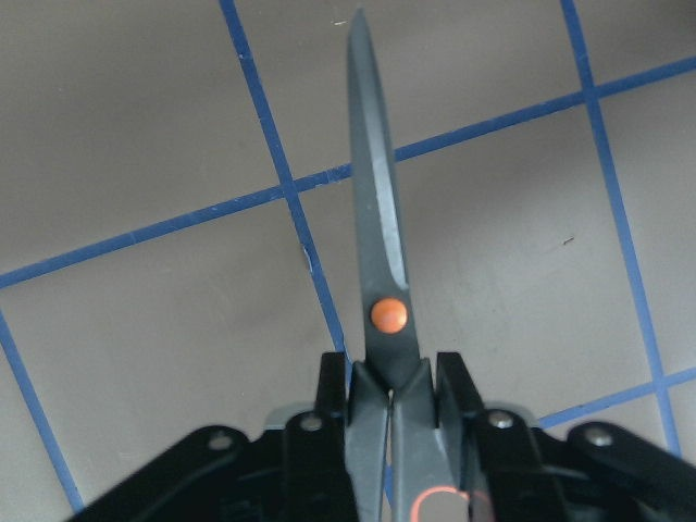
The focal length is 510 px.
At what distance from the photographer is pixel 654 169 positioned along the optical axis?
1.269 feet

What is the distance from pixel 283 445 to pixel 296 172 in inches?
11.34

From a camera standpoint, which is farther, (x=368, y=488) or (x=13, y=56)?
(x=13, y=56)

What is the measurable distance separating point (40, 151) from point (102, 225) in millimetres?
66

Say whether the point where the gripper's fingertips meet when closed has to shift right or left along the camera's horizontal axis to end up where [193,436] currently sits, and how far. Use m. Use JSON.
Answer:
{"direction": "left", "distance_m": 0.046}

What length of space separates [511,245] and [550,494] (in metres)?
0.322

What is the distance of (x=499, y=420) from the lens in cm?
11.1

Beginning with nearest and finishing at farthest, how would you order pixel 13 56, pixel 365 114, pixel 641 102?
pixel 365 114 < pixel 13 56 < pixel 641 102

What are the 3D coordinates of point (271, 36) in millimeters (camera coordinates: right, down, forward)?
(-60, -157, 358)

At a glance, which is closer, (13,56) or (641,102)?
(13,56)

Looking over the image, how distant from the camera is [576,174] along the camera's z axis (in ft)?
1.257

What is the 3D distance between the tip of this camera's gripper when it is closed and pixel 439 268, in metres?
0.234

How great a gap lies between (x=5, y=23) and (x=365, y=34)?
334 millimetres

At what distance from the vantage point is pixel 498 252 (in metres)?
0.387

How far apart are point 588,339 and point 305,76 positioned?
29.5 cm

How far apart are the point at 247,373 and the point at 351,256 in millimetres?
120

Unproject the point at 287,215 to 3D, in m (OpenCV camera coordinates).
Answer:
(-0.051, -0.032, 0.374)

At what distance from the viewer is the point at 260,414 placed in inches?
15.40

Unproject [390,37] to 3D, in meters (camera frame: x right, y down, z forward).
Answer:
(0.024, -0.158, 0.363)

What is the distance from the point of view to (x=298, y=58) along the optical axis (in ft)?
1.183

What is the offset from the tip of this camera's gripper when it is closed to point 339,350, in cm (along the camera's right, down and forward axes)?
(-2.4, 3.1, 22.9)

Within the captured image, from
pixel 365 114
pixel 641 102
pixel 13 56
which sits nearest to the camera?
pixel 365 114

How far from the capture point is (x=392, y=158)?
13.8cm

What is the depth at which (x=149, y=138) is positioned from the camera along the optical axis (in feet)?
1.187

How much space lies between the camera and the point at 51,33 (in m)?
0.350

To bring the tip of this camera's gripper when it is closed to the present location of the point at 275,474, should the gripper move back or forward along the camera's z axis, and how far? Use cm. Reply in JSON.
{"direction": "back", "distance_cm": 5.9}
